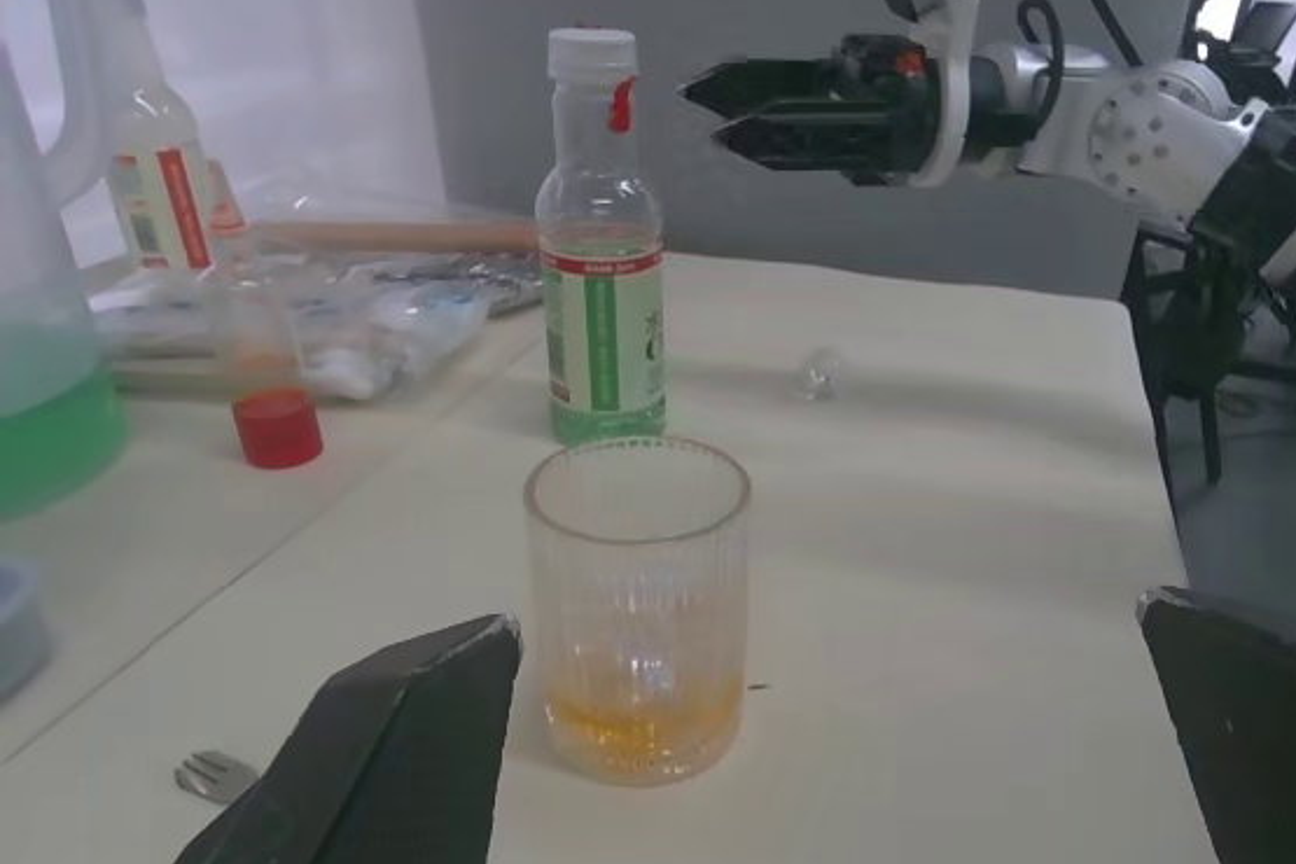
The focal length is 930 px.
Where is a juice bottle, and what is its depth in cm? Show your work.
Position in the image: (603, 246)
Endpoints: (538, 236), (659, 233)
Apparent span = √((659 − 538)² + (236 − 233)²) = 121 px
True span ≈ 5.8 cm
Depth = focal length × true span ÷ apparent span = 930 × 5.8 ÷ 121 = 44.6 cm
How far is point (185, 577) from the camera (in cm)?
38.4
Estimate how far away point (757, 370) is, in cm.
58.0
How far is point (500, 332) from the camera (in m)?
0.612
